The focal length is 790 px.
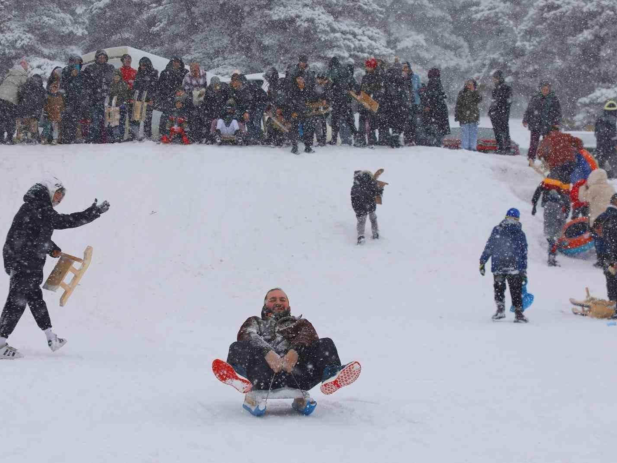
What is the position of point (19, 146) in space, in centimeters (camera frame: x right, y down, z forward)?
(-678, -199, 1836)

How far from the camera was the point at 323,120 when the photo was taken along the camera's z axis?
19351 millimetres

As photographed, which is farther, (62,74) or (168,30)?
(168,30)

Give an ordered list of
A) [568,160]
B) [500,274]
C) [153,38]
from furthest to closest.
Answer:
1. [153,38]
2. [568,160]
3. [500,274]

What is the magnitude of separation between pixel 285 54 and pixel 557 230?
59.2ft

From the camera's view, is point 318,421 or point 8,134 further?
point 8,134

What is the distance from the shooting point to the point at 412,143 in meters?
20.0

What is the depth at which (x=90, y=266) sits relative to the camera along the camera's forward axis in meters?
13.9

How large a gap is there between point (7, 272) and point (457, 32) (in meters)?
48.8

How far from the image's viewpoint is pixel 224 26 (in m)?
32.6

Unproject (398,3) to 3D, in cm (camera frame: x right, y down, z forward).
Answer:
(572, -1444, 4983)

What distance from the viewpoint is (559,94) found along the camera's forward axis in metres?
40.4

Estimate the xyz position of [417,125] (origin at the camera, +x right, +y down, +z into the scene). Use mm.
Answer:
(2779, -2697, 20008)

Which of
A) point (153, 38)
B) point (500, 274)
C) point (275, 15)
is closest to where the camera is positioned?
point (500, 274)

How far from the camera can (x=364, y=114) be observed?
1927 cm

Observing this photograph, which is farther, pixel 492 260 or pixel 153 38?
pixel 153 38

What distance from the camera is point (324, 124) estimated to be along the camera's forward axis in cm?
1948

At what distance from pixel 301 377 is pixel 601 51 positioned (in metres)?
34.4

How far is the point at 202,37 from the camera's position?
32787 mm

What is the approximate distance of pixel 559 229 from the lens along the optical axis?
16047mm

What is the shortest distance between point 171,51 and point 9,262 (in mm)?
26792

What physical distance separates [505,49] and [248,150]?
91.6ft

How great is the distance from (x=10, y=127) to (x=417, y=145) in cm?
1002
